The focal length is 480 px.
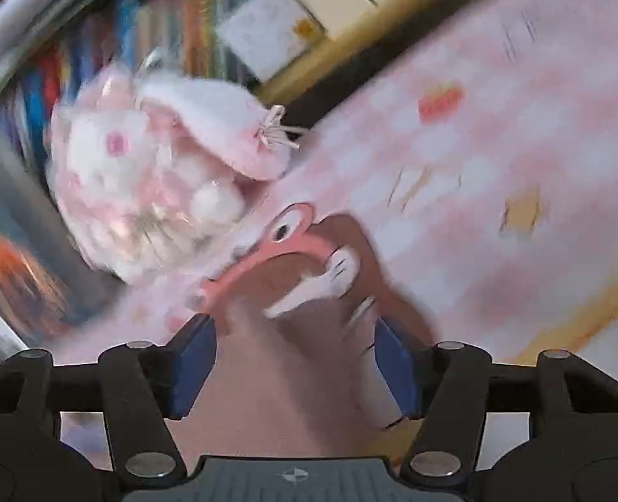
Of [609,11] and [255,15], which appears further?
[255,15]

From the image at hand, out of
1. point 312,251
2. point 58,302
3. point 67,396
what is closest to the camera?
point 67,396

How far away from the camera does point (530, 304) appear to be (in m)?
0.182

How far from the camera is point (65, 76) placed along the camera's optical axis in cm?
46.5

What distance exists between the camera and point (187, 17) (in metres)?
0.448

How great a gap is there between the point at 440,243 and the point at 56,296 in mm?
402

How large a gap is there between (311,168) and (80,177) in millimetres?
199

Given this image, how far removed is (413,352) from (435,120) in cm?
24.4

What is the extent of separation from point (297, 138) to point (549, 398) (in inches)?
15.25

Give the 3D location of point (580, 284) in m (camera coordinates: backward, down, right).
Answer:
(-0.171, 0.015, 0.107)

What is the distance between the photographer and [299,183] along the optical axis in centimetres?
38.2

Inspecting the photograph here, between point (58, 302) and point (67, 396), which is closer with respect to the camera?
point (67, 396)

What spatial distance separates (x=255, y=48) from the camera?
451 mm

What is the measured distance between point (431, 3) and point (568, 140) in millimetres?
250

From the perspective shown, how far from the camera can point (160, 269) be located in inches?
17.14

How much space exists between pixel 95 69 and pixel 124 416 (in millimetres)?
492

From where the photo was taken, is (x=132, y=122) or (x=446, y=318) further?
(x=132, y=122)

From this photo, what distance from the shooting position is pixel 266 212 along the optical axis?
38.6cm

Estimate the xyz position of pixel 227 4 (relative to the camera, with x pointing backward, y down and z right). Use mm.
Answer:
(-443, -251, -83)

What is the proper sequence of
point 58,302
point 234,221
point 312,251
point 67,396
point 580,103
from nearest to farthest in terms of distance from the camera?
point 67,396
point 580,103
point 312,251
point 234,221
point 58,302

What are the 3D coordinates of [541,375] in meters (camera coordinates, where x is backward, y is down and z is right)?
(-0.081, 0.024, 0.043)

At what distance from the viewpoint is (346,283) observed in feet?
0.877

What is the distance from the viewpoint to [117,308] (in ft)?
1.514
